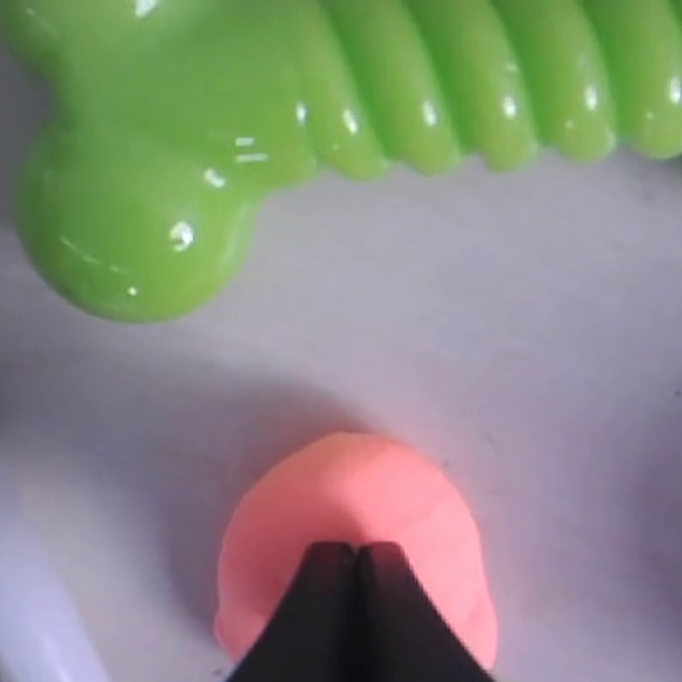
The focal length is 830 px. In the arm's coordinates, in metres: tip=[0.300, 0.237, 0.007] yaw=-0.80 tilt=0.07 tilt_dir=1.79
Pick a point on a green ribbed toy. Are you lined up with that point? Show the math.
Green ribbed toy: pixel (202, 105)
Where the gripper would land: (362, 530)
Error right in the picture: about -0.022 m
Error up in the picture: about 0.068 m
Picture right, in the arm's axes = (cos(yaw), sin(yaw)) = (cos(-0.80), sin(-0.80)) = (0.697, -0.717)
Picture up, in the arm's axes = (-sin(yaw), cos(yaw)) = (0.717, 0.697)
Move = error right * picture right + error up * picture up = -0.022 * (0.697, -0.717) + 0.068 * (0.717, 0.697) = (0.033, 0.063) m
Target = tip + move = (0.300, 0.237) + (0.033, 0.063) = (0.333, 0.300) m
Distance to move = sqrt(0.033^2 + 0.063^2) = 0.071 m
Lined up (within 0.02 m)? 0.071 >= 0.02, so no
